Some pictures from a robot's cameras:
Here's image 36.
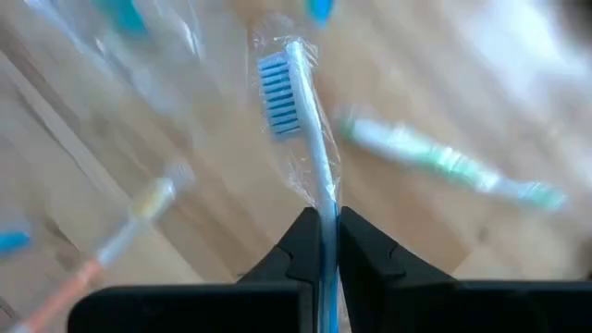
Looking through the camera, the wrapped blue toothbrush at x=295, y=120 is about 9.6 cm away.
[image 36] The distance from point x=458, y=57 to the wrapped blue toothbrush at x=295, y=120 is 24.4 cm.
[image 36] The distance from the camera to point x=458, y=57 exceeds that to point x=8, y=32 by 6.1 cm.
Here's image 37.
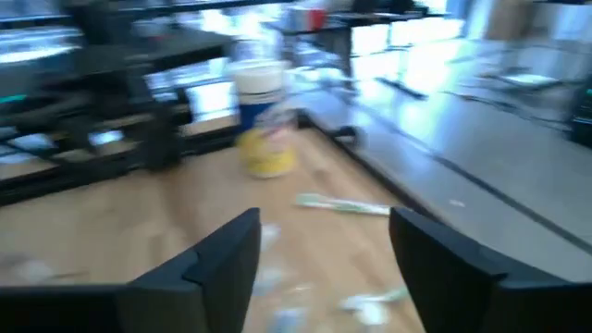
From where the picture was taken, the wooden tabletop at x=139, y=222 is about 51.6 cm away.
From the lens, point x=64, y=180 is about 60.1 cm away.
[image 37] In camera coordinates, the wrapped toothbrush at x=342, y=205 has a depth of 52.9 cm.
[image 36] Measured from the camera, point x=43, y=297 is 19.0 cm away.
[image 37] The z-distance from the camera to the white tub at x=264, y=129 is 54.4 cm.
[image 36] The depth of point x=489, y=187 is 25.7 cm.
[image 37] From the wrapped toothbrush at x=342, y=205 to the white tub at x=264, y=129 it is 19.5 cm.
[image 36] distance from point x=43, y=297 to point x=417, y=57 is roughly 33.3 cm
